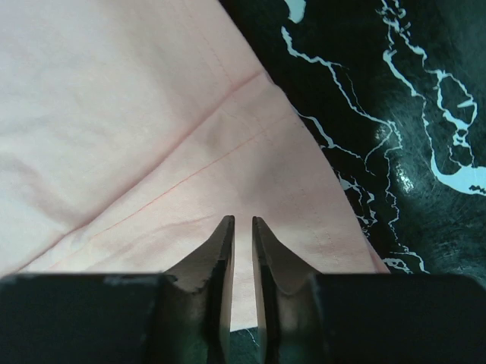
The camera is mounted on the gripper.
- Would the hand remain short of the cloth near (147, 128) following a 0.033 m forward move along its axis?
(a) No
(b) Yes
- b
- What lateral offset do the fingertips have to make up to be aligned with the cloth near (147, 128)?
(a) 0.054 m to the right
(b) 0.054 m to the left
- b
